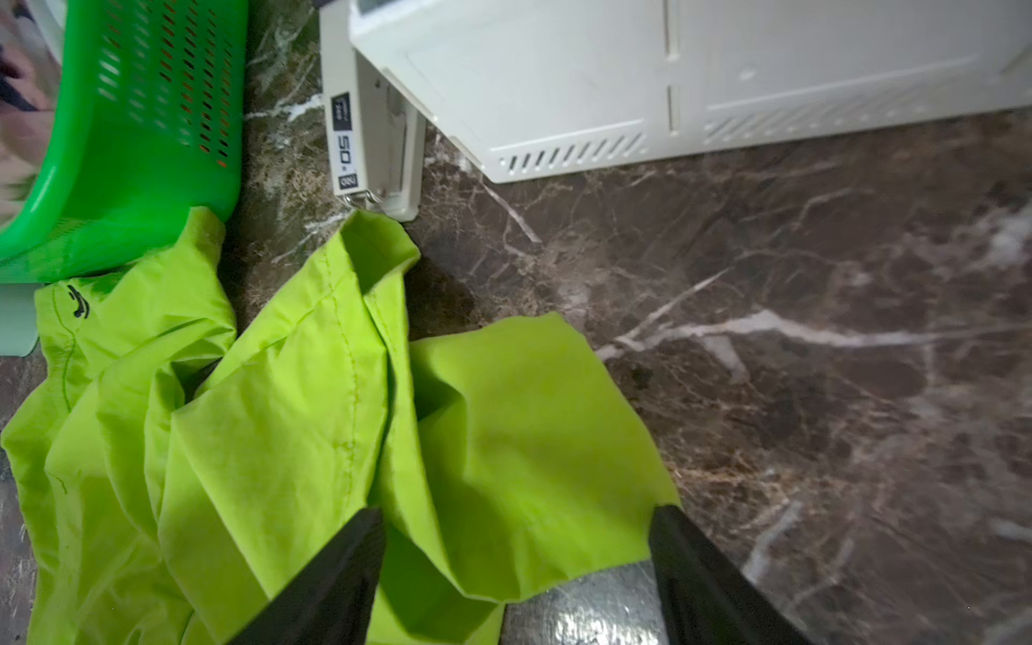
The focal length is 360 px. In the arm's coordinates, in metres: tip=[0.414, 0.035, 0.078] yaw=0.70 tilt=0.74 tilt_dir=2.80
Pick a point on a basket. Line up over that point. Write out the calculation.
Basket: at (148, 122)
Where the gripper would land: (578, 476)
Offset right in the picture ≈ -0.232 m
Offset up in the picture ≈ 0.175 m
Picture right, in the arm's axes = (cos(yaw), sin(yaw)) = (cos(0.70), sin(0.70)) = (0.765, 0.644)
Picture up, in the arm's axes = (-sin(yaw), cos(yaw)) = (-0.644, 0.765)
Move = offset right × picture right + offset up × picture up = -0.232 × (0.765, 0.644) + 0.175 × (-0.644, 0.765) = (-0.290, -0.016) m
Target = tip + move = (0.414, 0.035) + (-0.290, -0.016) = (0.124, 0.019) m
Distance to move = √((-0.290)² + (-0.016)²) = 0.290 m
Lined up before moving (within 0.02 m)? 0.290 ≥ 0.02, so no
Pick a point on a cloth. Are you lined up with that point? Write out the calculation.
Cloth: at (188, 487)
Where the gripper would land: (578, 476)
Offset right in the picture ≈ -0.223 m
Offset up in the picture ≈ -0.021 m
Picture right, in the arm's axes = (cos(yaw), sin(yaw)) = (cos(0.70), sin(0.70)) = (0.765, 0.644)
Picture up, in the arm's axes = (-sin(yaw), cos(yaw)) = (-0.644, 0.765)
Move = offset right × picture right + offset up × picture up = -0.223 × (0.765, 0.644) + (-0.021) × (-0.644, 0.765) = (-0.157, -0.160) m
Target = tip + move = (0.414, 0.035) + (-0.157, -0.160) = (0.257, -0.125) m
Distance to move = √((-0.157)² + (-0.160)²) = 0.224 m
Lined up (within 0.02 m)? 0.224 ≥ 0.02, so no
